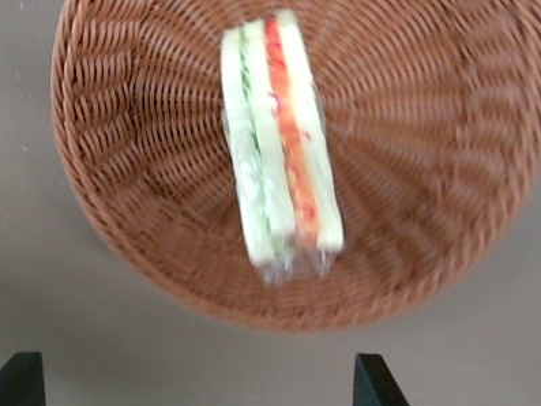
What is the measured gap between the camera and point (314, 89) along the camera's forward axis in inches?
11.64

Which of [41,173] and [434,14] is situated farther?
[41,173]

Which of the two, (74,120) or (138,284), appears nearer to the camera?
(74,120)

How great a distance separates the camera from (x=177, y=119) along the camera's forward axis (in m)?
0.358

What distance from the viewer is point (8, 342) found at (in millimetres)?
431

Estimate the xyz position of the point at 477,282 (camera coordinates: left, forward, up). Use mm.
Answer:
(-152, 398, -59)

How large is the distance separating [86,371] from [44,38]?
0.880 ft

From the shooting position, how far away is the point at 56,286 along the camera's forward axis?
1.352 feet

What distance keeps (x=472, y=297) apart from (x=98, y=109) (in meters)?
0.300

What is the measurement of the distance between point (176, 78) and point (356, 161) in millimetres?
134

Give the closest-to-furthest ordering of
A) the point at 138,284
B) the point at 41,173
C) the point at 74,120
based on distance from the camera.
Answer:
the point at 74,120 → the point at 41,173 → the point at 138,284

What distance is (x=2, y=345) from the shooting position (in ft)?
1.420

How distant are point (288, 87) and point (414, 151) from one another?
11.6cm

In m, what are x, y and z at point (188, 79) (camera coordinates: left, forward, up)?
(0.054, 0.346, 0.082)

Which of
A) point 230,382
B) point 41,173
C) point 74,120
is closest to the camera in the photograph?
point 74,120

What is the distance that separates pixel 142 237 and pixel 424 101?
8.17 inches

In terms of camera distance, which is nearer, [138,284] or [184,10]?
[184,10]

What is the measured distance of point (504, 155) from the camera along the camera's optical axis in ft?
1.071

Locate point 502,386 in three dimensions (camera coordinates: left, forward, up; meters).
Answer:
(-0.182, 0.427, -0.144)

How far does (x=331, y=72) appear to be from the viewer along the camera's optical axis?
34.4cm

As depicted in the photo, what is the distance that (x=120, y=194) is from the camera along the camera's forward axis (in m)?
0.351

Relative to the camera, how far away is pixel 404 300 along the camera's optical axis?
34.6 centimetres

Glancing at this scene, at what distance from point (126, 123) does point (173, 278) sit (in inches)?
4.37
